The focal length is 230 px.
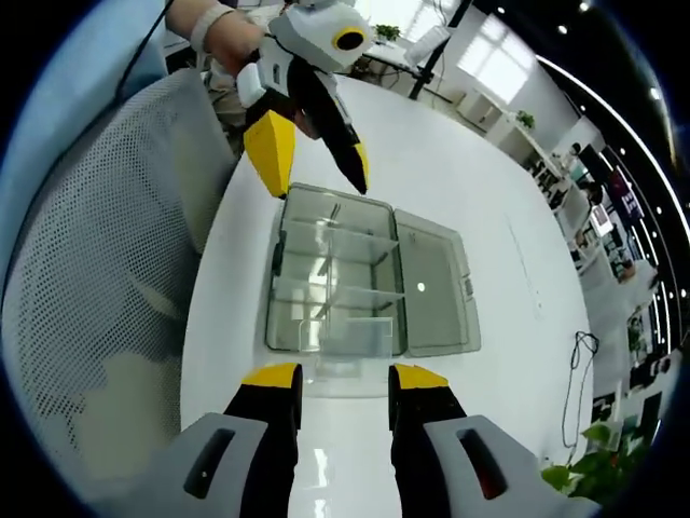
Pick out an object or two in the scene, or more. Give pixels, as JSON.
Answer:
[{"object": "clear divider", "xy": [350, 357]}, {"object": "box", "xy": [329, 285]}, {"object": "mesh chair", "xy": [109, 271]}]

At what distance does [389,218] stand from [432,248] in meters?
0.070

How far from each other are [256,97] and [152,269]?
204mm

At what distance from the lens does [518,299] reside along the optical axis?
1.091 feet

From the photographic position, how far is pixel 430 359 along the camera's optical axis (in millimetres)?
231

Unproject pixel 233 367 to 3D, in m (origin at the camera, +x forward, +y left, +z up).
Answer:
(0.169, 0.099, -0.091)

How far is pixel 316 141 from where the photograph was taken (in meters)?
0.335

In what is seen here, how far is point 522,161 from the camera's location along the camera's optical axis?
266.0 centimetres

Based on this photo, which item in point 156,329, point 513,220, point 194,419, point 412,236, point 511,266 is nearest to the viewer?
point 194,419

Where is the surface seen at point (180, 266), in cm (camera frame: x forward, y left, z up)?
(21.5, 19.2, -0.2)

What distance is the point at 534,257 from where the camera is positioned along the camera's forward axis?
43.0 cm

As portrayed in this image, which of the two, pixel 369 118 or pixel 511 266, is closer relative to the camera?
pixel 511 266

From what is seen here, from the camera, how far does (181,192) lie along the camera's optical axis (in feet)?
0.667

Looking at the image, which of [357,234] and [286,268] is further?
[286,268]

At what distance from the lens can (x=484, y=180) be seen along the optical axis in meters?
0.494

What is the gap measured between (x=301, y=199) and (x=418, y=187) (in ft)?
0.745

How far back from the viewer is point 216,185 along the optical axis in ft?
0.815

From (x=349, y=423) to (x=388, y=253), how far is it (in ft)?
0.575
